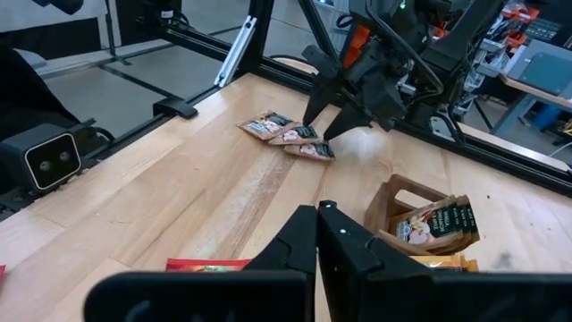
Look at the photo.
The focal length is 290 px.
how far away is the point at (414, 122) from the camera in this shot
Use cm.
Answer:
It's 56.8 centimetres away.
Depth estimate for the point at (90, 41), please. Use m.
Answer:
About 2.141 metres from the camera.
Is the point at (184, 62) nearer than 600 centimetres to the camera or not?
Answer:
yes
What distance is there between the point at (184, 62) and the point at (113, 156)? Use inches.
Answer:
Roughly 100.5 inches in a straight line.
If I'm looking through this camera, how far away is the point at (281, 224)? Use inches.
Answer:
Estimated at 12.3 inches.
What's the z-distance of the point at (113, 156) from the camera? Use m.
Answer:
The camera is 0.325 metres from the point at (113, 156).
